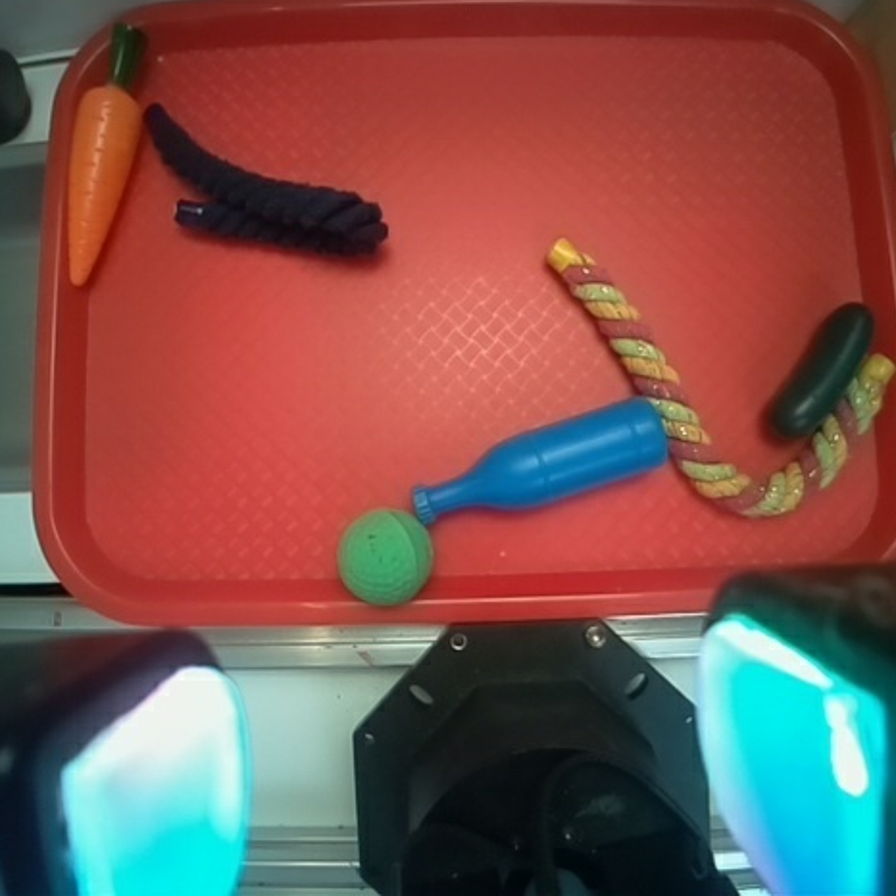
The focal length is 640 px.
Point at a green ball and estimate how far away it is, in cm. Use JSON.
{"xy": [385, 556], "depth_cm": 25.7}
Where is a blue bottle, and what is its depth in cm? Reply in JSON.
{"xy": [547, 464], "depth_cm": 26.3}
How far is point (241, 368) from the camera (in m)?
0.292
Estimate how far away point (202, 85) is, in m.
0.301
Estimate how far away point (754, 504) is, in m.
0.277
